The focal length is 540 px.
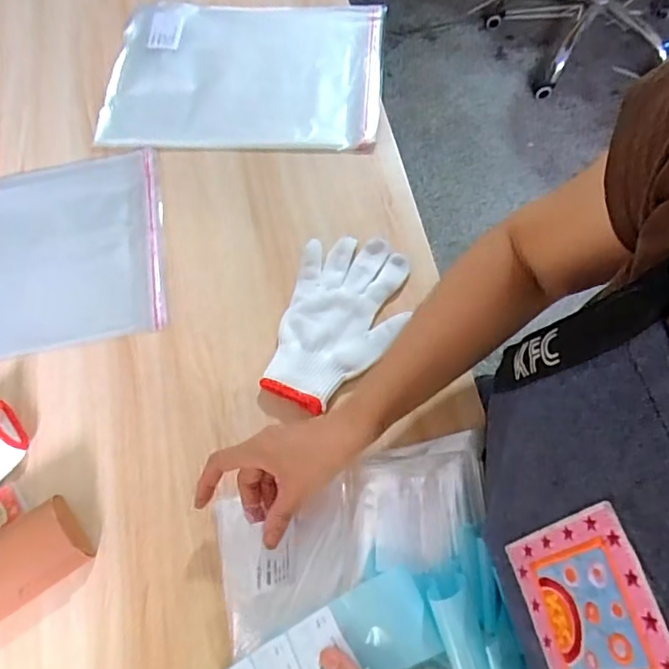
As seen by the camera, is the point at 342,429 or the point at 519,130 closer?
the point at 342,429

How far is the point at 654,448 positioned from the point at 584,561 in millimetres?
66

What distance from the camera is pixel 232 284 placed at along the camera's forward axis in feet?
1.948

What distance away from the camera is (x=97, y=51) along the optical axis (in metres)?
0.790

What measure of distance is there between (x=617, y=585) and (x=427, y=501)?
205mm

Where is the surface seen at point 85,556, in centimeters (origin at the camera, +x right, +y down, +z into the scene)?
(-21.3, 19.1, 47.0)

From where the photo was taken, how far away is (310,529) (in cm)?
47.1

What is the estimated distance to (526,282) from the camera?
41.2 cm

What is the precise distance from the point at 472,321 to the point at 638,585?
0.231m

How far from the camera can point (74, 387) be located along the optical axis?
54.9cm

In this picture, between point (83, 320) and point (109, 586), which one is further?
point (83, 320)

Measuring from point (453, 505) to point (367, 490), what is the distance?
0.082 m

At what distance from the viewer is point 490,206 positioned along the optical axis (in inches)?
62.09

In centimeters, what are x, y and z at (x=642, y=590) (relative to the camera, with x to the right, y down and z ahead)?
(13.0, 10.8, 22.3)

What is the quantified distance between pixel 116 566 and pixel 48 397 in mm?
181

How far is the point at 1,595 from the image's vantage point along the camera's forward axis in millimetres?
458

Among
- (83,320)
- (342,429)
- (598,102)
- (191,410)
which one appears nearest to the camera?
(342,429)

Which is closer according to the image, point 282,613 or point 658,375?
point 658,375

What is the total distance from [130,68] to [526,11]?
1.661 metres

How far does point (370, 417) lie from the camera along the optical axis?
429 mm

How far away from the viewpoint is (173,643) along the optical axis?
45.7 centimetres

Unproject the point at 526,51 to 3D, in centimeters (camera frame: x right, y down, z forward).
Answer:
(63.8, -94.0, 179.2)

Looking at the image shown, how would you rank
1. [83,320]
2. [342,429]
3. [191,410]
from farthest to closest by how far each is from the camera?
[83,320], [191,410], [342,429]
